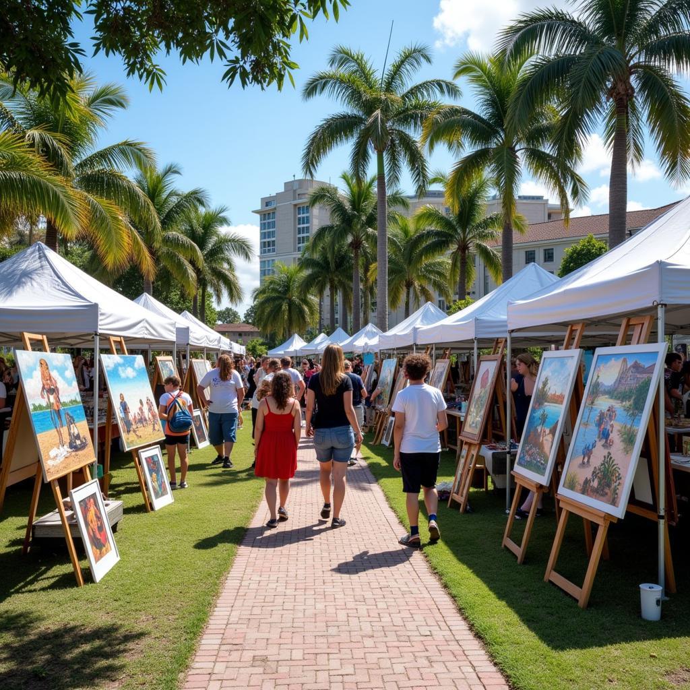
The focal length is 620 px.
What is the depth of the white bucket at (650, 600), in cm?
453.5
